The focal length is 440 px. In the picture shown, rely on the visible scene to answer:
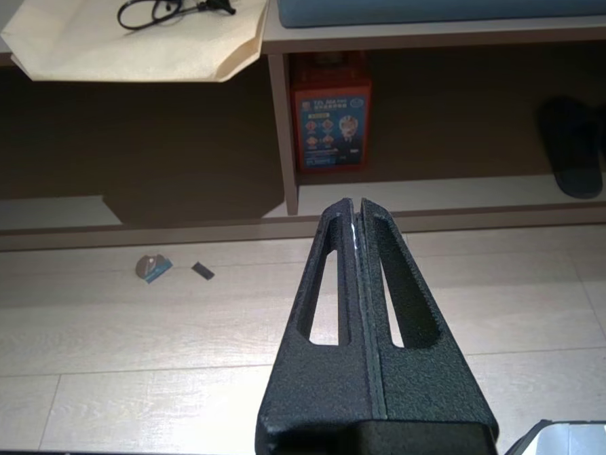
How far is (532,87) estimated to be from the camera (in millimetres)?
990

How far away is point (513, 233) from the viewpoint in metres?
0.863

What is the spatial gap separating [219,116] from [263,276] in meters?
0.376

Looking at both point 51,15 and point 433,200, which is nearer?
point 51,15

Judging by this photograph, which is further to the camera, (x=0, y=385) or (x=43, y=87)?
(x=43, y=87)

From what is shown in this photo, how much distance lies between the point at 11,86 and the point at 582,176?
1.270m

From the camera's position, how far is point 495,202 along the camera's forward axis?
81.6cm

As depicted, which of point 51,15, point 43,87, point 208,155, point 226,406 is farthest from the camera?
point 43,87

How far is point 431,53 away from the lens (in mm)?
1069

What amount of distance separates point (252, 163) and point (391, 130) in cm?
30.3

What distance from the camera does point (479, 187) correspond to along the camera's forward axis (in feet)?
2.749

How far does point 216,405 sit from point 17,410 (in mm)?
322

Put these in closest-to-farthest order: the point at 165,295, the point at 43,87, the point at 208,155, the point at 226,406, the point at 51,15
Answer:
1. the point at 51,15
2. the point at 226,406
3. the point at 165,295
4. the point at 208,155
5. the point at 43,87

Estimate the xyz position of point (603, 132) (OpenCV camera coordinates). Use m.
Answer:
(0.621, -0.195, 0.887)

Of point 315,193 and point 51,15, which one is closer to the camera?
point 51,15

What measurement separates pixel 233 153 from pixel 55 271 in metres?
0.414

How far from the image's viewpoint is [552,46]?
107.2cm

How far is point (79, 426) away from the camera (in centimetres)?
69.4

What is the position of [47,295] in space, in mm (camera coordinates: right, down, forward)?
(-478, 127, 835)

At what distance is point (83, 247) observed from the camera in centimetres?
88.3

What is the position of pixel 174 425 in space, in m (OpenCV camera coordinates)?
(-0.200, 0.308, 0.687)

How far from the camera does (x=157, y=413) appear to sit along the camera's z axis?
0.698m

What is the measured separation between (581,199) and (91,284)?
3.070ft
